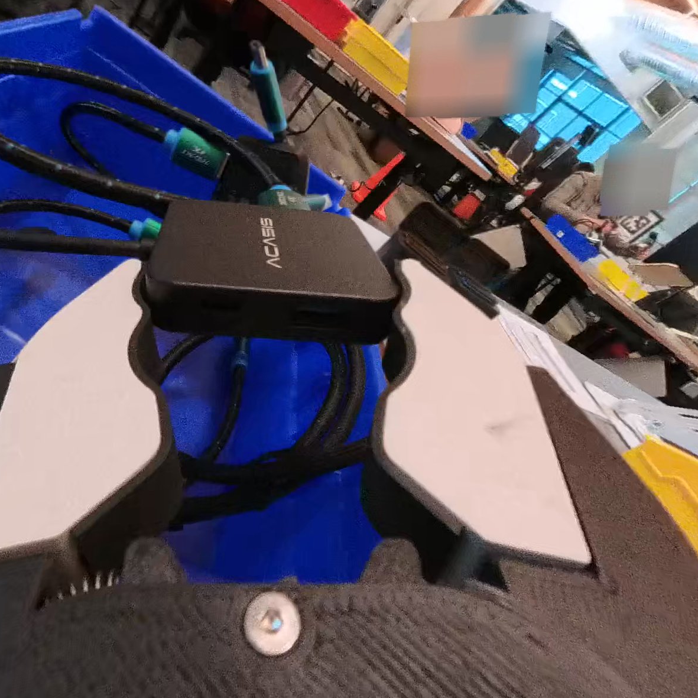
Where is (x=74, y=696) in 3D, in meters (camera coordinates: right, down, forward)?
(-0.026, 0.032, 0.046)

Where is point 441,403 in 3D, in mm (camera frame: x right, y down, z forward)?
(15, 8, 87)

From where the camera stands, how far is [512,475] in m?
0.078

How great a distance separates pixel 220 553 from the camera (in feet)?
0.714

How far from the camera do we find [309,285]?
4.33 inches

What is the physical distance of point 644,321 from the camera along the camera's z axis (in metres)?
3.082

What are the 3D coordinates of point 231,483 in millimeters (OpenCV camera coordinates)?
(-43, 46, 170)

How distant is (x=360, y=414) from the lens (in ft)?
0.661

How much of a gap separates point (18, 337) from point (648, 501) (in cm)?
23.7

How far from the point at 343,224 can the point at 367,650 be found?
10.9cm

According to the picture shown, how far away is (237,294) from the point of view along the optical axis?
0.104 m

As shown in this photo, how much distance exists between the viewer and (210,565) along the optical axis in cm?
21.5

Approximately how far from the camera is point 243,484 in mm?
174

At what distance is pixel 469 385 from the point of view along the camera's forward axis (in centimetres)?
9.1
